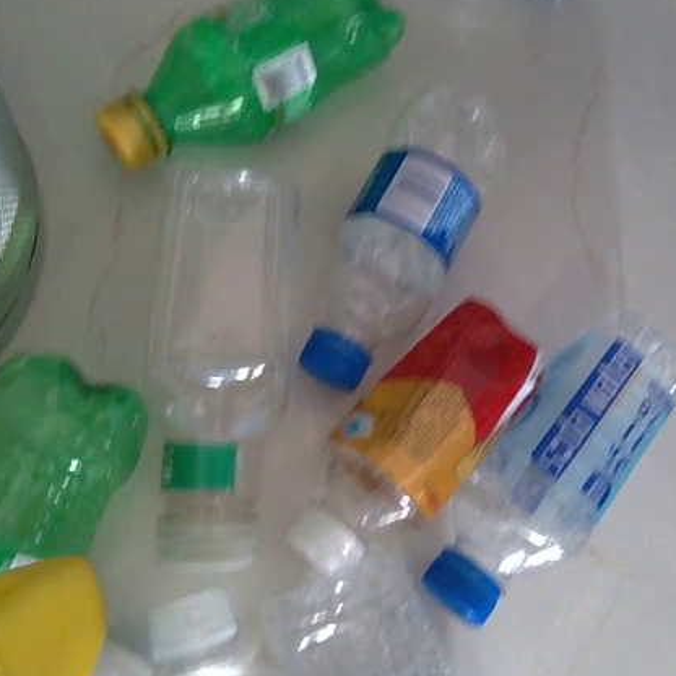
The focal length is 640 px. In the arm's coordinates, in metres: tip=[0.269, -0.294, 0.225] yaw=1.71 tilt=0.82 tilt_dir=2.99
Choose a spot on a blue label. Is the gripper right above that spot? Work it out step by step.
Blue label: pixel (413, 190)
Where the gripper would land: (286, 576)
Error right in the image ≈ 0.043 m
Error up in the image ≈ 0.166 m
Image right, in the arm's axes = (cos(yaw), sin(yaw)) = (cos(1.71), sin(1.71)) = (-0.139, 0.990)
Image up, in the arm's axes = (-sin(yaw), cos(yaw)) = (-0.990, -0.139)
Move = error right · image right + error up · image up = 0.043 · (-0.139, 0.990) + 0.166 · (-0.990, -0.139) = (-0.170, 0.019) m
New position = tip + move = (0.269, -0.294) + (-0.170, 0.019) = (0.099, -0.275) m
Distance to move = √((-0.170)² + 0.019²) = 0.171 m
Lined up (within 0.02 m)? 0.171 ≥ 0.02, so no
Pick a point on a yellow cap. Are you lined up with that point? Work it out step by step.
Yellow cap: pixel (127, 124)
Where the gripper would land: (286, 576)
Error right in the image ≈ -0.083 m
Error up in the image ≈ 0.188 m
Image right, in the arm's axes = (cos(yaw), sin(yaw)) = (cos(1.71), sin(1.71)) = (-0.139, 0.990)
Image up, in the arm's axes = (-sin(yaw), cos(yaw)) = (-0.990, -0.139)
Move = error right · image right + error up · image up = -0.083 · (-0.139, 0.990) + 0.188 · (-0.990, -0.139) = (-0.175, -0.108) m
New position = tip + move = (0.269, -0.294) + (-0.175, -0.108) = (0.094, -0.402) m
Distance to move = √((-0.175)² + (-0.108)²) = 0.206 m
Lined up (within 0.02 m)? 0.206 ≥ 0.02, so no
